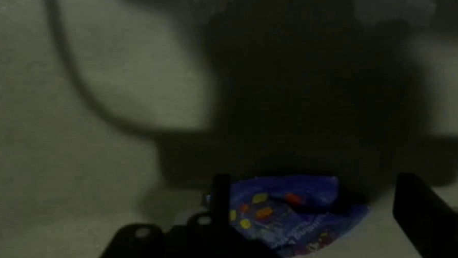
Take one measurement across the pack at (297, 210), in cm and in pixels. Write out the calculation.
Physical size ≈ 4.0 cm
Edge pixels: (297, 174), (299, 255)
Size in pixels = √((299 - 297)² + (255 - 174)²) = 81 px
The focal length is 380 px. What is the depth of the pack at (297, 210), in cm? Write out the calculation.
Distance = focal length × physical size / size in pixels = 380 × 4.0 / 81 = 18.8 cm
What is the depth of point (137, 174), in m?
0.200
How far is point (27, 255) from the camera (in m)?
0.242
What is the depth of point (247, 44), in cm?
15.8
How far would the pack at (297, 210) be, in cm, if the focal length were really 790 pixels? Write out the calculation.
Distance = focal length × physical size / size in pixels = 790 × 4.0 / 81 = 39.0 cm
